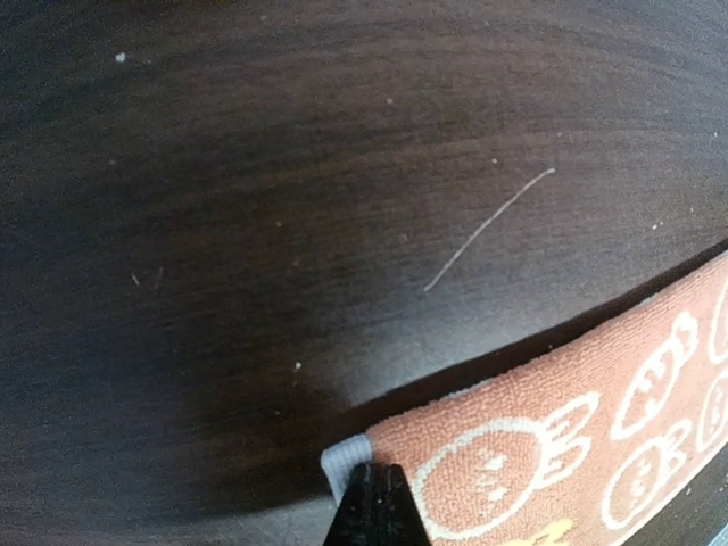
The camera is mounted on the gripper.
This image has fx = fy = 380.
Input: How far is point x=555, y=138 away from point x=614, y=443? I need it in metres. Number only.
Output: 0.115
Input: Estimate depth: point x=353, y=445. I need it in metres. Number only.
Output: 0.094
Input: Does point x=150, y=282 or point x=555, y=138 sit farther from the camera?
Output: point x=555, y=138
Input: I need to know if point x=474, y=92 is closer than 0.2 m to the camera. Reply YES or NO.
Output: YES
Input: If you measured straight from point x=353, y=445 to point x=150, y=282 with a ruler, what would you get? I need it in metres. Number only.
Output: 0.065
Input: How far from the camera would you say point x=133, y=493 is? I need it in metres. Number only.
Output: 0.084
